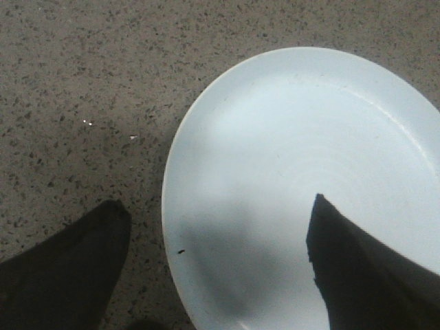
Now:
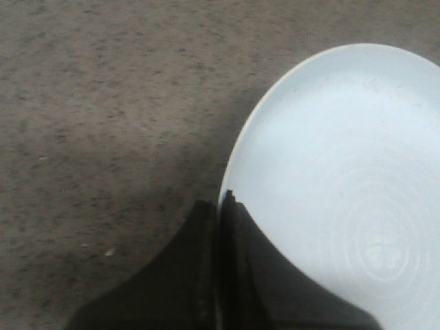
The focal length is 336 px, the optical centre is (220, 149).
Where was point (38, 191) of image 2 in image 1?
[129, 170]
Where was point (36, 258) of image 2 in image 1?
hidden
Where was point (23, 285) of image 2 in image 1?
hidden
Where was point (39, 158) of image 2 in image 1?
[131, 136]
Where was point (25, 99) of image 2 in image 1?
[118, 74]
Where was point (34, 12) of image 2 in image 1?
out of view
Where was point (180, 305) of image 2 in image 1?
on the gripper
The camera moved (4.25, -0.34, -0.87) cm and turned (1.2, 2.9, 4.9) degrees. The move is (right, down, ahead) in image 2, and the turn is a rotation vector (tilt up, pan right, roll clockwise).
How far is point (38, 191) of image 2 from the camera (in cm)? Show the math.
Match in image 1: (129, 170)
Lens distortion: small
Without the rotation = (129, 170) rotated by (-1.2, -2.9, -4.9) degrees = (113, 186)
Shift in x = 113 - 38 = 75 px
Pixels from centre = 113 - 220 = -107 px
Depth = (focal length * move right - pixels from centre * move ahead) / shift = (336 * 4.25 - (-107) * (-0.87)) / 75 = (1428 - 93.09) / 75 = 1334.91 / 75 = 17.8 cm
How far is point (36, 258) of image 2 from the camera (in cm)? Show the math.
Match in image 1: hidden, so can't triangulate
Estimated depth ~ 17.0 cm
